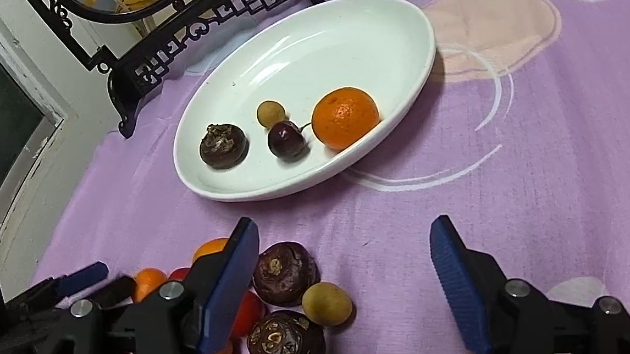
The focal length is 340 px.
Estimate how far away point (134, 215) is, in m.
0.32
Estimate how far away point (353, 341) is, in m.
0.15
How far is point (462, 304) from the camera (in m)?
0.08
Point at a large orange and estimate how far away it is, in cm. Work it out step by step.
Position in the image: (346, 114)
Edges: (315, 135), (371, 97)
Size in the image = sqrt((371 - 315)^2 + (135 - 97)^2) = 68 px
True size: about 4.6 cm
Distance = focal length * true size / size in the image = 340 * 4.6 / 68 = 23.0 cm
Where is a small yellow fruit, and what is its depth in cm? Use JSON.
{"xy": [328, 305], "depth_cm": 15.8}
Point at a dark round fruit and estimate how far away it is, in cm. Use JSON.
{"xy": [285, 344], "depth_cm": 14.8}
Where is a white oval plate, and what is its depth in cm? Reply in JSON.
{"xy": [374, 44], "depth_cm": 32.1}
